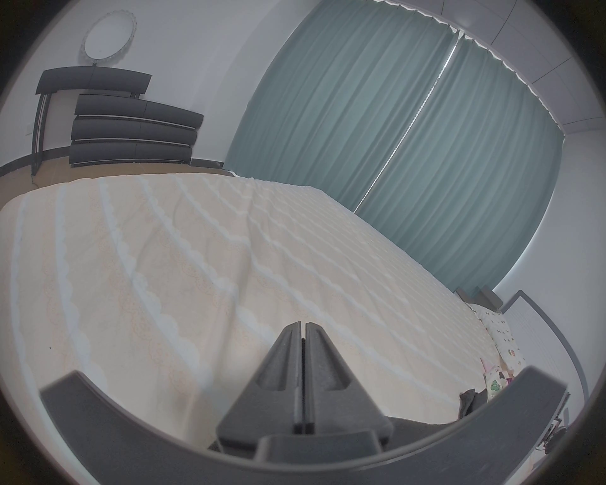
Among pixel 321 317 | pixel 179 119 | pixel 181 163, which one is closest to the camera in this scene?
pixel 321 317

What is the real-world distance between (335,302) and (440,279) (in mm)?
1657

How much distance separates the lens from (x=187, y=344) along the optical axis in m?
0.11

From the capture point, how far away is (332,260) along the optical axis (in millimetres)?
358

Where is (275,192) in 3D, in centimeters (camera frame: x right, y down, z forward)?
(-9.3, -17.4, 55.7)

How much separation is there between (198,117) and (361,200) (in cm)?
175.6

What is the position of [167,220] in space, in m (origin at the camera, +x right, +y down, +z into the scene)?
(-0.200, -0.032, 0.201)

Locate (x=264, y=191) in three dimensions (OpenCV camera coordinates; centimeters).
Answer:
(-12.3, -16.5, 51.0)

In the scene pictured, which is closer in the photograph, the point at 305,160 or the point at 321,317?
the point at 321,317

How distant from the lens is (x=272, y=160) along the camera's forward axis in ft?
5.16

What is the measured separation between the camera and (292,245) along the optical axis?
1.075ft

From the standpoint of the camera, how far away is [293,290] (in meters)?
0.23

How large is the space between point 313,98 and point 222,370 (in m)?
1.81

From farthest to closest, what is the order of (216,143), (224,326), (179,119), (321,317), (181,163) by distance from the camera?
(216,143), (181,163), (179,119), (321,317), (224,326)

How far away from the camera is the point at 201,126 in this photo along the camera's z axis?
127.9 cm

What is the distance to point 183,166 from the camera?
4.495 ft

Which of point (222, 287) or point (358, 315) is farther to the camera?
point (358, 315)

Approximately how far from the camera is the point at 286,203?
0.52 metres

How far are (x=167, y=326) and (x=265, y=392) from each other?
0.402ft

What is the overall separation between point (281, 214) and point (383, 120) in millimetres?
1350

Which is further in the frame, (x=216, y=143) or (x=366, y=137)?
(x=216, y=143)

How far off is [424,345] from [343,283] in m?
0.23

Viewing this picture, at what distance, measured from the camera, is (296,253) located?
1.018 feet
